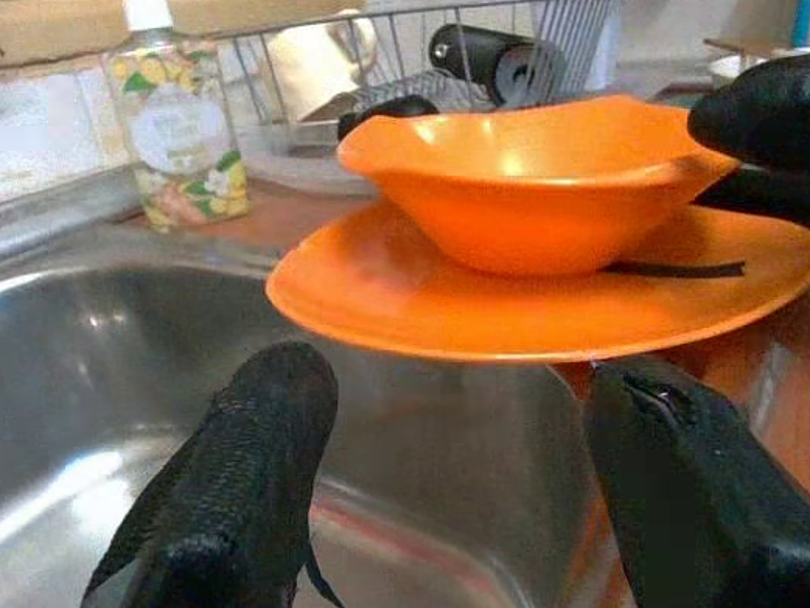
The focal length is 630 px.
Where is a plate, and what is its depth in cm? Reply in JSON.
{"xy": [367, 282], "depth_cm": 27.7}
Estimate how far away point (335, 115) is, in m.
0.555
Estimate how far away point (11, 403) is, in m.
0.389
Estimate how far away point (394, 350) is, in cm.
20.5
